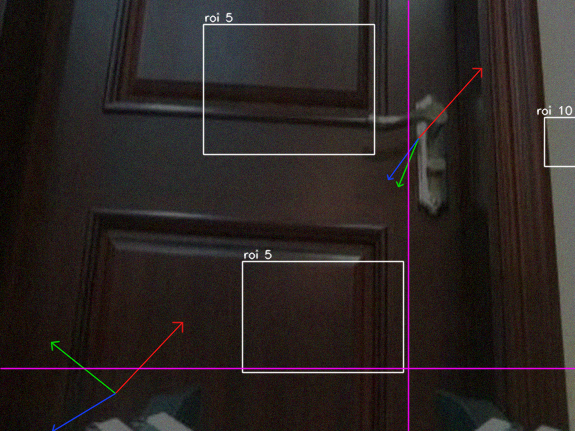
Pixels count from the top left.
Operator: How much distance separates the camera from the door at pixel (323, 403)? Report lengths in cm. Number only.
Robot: 66.1
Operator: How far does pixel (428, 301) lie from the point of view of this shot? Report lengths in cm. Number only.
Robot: 69.2
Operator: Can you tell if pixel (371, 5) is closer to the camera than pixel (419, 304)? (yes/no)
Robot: no
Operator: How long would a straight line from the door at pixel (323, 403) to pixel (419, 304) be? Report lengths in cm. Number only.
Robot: 17.4
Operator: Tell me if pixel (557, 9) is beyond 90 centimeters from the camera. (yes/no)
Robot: no
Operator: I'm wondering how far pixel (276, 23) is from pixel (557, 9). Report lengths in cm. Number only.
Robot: 42.4
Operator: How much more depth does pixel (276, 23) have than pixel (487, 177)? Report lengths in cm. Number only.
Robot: 16.9
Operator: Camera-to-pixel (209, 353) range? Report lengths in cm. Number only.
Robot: 68.0
